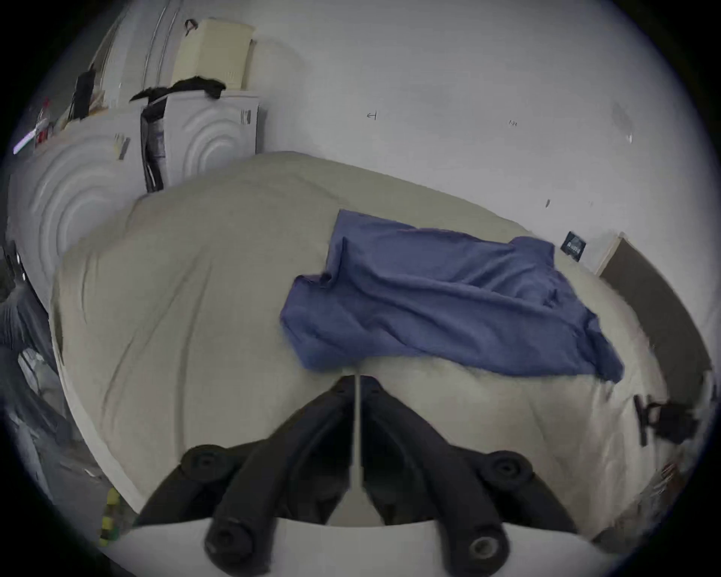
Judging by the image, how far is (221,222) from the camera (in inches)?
11.90

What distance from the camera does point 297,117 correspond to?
85.8 centimetres

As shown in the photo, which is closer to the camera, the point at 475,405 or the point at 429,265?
the point at 475,405

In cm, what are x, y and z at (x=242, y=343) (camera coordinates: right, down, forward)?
(-10.6, 4.8, 16.7)

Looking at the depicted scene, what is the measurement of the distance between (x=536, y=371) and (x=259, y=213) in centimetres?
48.5

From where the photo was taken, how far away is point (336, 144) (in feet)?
3.00

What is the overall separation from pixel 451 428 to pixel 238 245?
33.1 centimetres

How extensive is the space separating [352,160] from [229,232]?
0.88 metres

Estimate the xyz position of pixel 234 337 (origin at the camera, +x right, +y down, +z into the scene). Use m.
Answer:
(-0.115, 0.044, 0.169)

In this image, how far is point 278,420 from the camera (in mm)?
129

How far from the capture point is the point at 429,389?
16.9 cm

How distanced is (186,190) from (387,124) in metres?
0.87

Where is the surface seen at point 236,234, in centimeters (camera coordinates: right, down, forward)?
(-19.2, -8.5, 28.5)

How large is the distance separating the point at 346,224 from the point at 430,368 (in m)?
0.27

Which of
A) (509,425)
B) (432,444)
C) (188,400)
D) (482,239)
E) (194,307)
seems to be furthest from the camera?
(482,239)

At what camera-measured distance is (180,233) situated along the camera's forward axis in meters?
0.27

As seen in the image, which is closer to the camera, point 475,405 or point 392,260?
point 475,405

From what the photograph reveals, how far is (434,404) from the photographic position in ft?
0.52

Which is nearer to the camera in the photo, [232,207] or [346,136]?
[232,207]

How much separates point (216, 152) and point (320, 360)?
1.02m

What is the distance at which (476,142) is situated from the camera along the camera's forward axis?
72.1 cm

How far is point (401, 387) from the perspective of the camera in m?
0.17

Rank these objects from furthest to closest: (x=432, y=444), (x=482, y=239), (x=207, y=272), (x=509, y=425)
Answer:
(x=482, y=239), (x=207, y=272), (x=509, y=425), (x=432, y=444)
